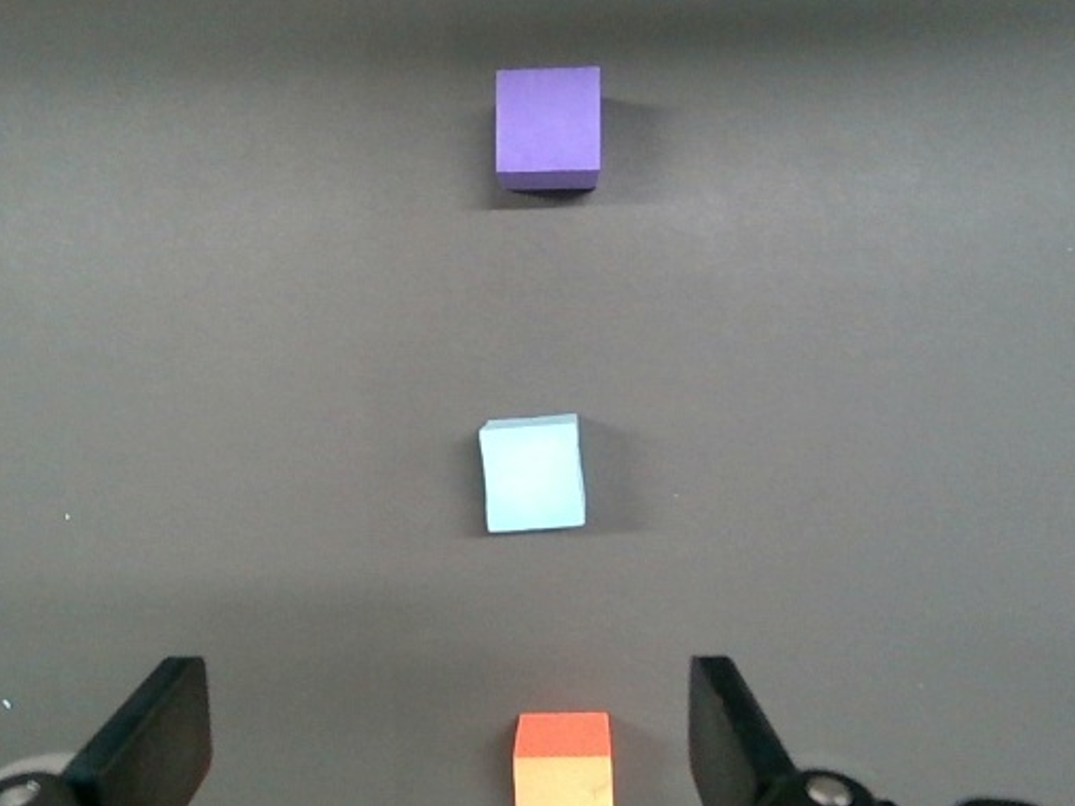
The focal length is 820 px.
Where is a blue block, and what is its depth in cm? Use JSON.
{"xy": [531, 454], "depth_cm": 51.4}
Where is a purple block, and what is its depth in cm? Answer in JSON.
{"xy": [545, 104], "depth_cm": 48.1}
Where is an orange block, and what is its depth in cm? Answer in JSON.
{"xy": [562, 751], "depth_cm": 51.2}
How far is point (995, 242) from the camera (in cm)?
51.4
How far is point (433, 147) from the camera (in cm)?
54.7
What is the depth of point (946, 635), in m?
0.533
